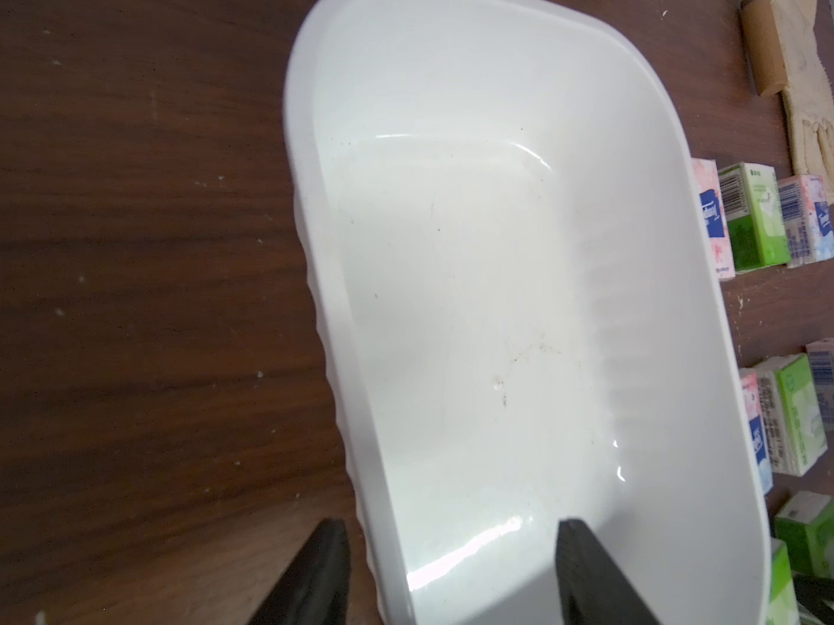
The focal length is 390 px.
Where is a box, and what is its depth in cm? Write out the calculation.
Position in the image: (749, 189)
Endpoints: (743, 163), (762, 266)
Span in the image = √((762 − 743)² + (266 − 163)²) = 105 px
Physical span ≈ 7.4 cm
Distance = focal length × physical span ÷ span in the image = 390 × 7.4 ÷ 105 = 27.5 cm
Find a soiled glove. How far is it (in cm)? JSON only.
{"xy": [820, 157], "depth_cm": 43.0}
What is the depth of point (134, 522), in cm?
11.4
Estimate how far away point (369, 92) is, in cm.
14.5
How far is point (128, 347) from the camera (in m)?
0.12
